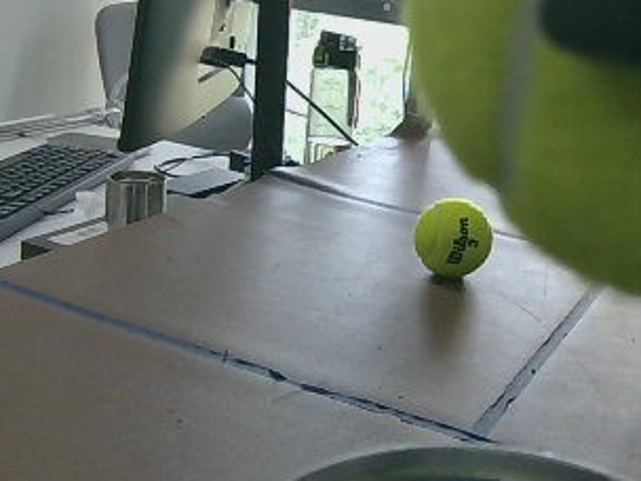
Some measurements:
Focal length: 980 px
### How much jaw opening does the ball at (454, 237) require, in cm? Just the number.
6.2

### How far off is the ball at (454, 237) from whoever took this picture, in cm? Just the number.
82.0

